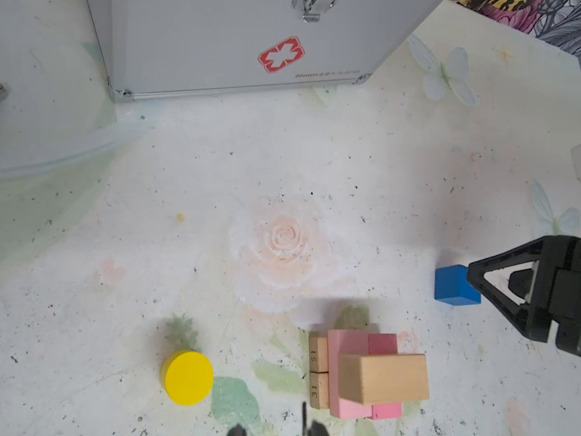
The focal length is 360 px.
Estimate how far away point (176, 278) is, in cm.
26.0
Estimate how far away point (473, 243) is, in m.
0.398
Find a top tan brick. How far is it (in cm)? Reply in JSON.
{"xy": [385, 379], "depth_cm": 24.4}
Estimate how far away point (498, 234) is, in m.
0.418
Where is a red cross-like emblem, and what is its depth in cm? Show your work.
Location: (281, 55)
Opposite edges: (262, 66), (301, 44)
Size in the image = √((301 - 262)² + (66 - 44)²) = 45 px
Real size ≈ 3.4 cm
Distance from the camera = focal length · real size / size in the image = 360 · 3.4 / 45 = 27.2 cm
